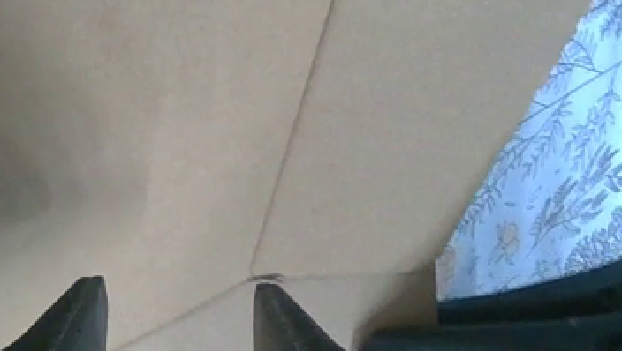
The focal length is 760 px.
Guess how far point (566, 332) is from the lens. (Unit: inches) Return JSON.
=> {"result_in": 9.3}
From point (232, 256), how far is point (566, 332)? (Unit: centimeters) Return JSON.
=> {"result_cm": 10.1}
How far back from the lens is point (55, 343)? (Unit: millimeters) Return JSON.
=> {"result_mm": 103}
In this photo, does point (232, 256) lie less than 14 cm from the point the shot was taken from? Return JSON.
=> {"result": false}
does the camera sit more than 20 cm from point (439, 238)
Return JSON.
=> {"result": true}
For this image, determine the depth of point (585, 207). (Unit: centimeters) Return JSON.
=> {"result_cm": 38.0}
